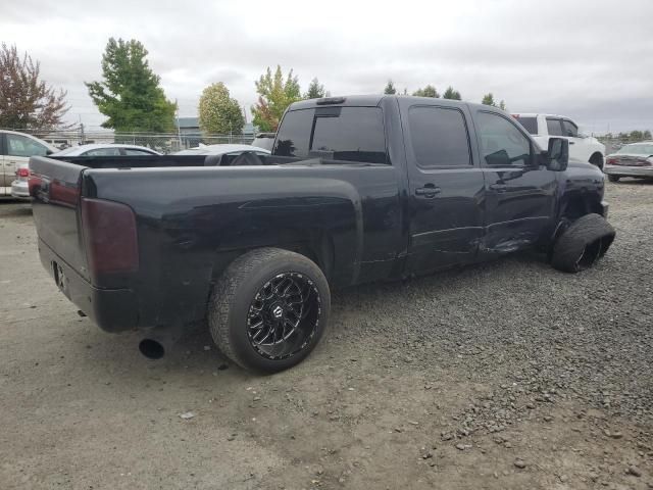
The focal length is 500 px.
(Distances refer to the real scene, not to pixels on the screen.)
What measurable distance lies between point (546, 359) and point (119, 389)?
2856 millimetres

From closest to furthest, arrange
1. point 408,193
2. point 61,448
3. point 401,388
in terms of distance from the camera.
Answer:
1. point 61,448
2. point 401,388
3. point 408,193

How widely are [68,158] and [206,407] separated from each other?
81.0 inches

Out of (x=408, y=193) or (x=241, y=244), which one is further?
(x=408, y=193)

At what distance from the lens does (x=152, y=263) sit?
2.77m

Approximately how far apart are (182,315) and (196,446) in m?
0.77

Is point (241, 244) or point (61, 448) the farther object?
point (241, 244)

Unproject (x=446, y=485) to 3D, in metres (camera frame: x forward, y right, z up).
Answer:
(2.28, 0.55, -1.11)

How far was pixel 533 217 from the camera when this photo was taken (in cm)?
503

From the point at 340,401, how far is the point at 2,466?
1763mm

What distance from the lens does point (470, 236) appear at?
444 centimetres

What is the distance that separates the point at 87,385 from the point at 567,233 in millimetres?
4749

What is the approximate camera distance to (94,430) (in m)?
2.71

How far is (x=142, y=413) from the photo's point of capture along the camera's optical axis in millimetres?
2885

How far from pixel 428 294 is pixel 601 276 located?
199 cm

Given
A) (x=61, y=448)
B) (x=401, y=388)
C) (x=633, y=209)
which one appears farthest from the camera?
(x=633, y=209)

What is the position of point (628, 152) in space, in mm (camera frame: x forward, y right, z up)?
(15906, 9673, 2962)

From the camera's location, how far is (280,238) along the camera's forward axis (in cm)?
336

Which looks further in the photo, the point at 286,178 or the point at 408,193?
the point at 408,193

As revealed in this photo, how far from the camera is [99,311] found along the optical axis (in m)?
2.75

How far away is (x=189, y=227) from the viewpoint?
2850mm

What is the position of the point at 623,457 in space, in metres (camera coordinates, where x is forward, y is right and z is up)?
(2.44, 1.46, -1.05)

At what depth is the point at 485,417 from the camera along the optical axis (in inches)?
110
